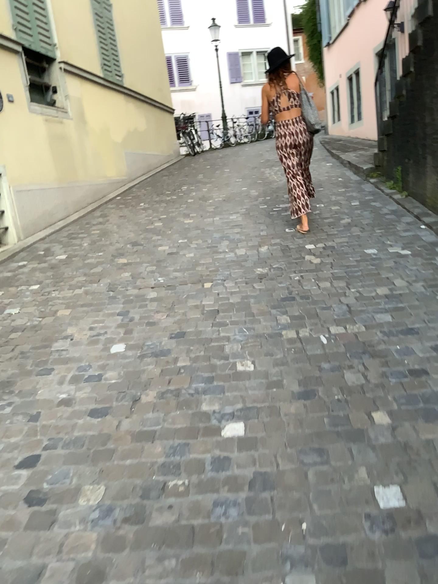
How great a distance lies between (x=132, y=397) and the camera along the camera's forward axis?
2.34m

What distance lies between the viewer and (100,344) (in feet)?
9.44

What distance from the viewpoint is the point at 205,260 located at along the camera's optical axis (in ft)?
13.7

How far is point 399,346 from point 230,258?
1.92 metres

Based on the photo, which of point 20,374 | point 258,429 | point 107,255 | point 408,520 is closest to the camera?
point 408,520

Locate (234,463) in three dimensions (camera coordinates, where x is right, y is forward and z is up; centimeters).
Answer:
(6, 186, -68)

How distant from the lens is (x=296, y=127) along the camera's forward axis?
454 centimetres

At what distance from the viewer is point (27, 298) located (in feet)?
12.2

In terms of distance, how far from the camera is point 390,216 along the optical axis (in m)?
4.87

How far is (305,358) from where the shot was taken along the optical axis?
252 cm

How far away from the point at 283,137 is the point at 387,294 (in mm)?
2116

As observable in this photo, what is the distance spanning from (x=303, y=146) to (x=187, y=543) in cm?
385

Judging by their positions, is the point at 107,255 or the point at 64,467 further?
the point at 107,255

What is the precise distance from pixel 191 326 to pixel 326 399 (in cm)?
108

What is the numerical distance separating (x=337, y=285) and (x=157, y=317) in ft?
4.09

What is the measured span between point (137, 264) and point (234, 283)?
3.49 ft

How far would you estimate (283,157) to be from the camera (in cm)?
463

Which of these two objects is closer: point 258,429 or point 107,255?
point 258,429

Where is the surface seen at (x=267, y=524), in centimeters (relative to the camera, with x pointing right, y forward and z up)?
(16, 158, -77)

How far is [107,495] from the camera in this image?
1764 millimetres

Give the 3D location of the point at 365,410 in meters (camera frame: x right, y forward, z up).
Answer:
(0.62, 2.07, -0.53)

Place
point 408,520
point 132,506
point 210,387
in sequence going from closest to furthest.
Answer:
point 408,520
point 132,506
point 210,387
